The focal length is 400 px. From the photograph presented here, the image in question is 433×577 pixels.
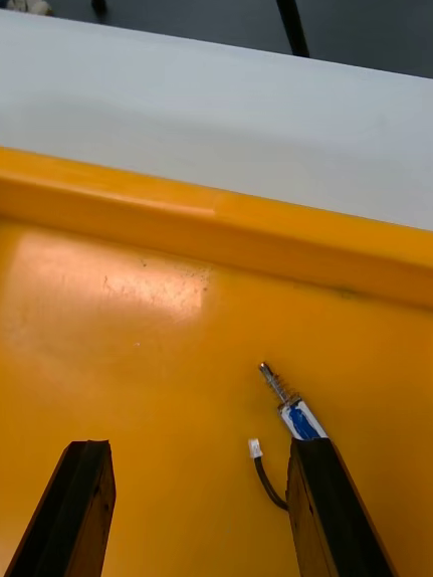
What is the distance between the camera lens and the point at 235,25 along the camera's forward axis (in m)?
1.041

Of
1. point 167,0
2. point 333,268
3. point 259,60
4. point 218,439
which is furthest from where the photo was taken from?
point 167,0

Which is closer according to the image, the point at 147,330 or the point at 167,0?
the point at 147,330

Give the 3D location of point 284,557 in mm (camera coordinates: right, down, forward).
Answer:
(34, 136, 207)

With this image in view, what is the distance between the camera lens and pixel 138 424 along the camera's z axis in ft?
0.713

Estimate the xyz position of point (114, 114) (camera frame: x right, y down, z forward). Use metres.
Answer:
(-0.067, -0.114, 0.248)

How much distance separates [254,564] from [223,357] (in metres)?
0.104

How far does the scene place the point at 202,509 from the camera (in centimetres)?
21.1

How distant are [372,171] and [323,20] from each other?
3.440 feet

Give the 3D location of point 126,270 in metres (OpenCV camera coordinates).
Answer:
(-0.053, -0.010, 0.231)

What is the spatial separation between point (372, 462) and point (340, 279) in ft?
0.320

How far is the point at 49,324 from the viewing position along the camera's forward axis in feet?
0.743

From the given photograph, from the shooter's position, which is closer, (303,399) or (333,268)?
(333,268)

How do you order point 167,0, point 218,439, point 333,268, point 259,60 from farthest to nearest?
point 167,0 > point 259,60 > point 218,439 > point 333,268

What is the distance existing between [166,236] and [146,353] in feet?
0.225

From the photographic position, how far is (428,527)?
0.684 ft

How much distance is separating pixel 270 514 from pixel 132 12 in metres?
1.264

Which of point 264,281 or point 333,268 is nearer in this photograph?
point 333,268

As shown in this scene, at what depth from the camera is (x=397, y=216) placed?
236mm

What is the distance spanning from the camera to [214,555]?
0.207 metres

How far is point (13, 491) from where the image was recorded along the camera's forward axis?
0.213 meters

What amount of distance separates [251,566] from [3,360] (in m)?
0.172

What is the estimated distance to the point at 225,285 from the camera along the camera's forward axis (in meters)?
0.229
